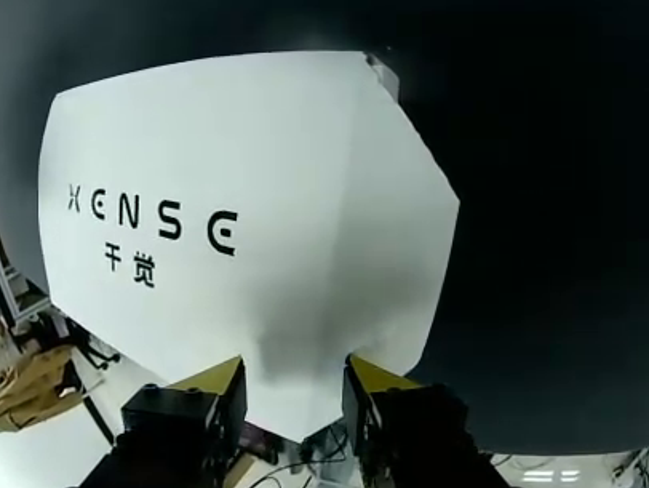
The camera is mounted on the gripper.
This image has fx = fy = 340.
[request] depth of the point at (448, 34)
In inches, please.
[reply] 4.2 inches
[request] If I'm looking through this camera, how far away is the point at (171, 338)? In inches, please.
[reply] 5.5 inches
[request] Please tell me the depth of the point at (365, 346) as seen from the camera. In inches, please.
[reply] 4.5 inches
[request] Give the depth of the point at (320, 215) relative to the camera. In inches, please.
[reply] 4.1 inches
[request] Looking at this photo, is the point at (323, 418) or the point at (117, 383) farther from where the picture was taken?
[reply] the point at (117, 383)
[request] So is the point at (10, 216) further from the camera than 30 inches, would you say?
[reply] no
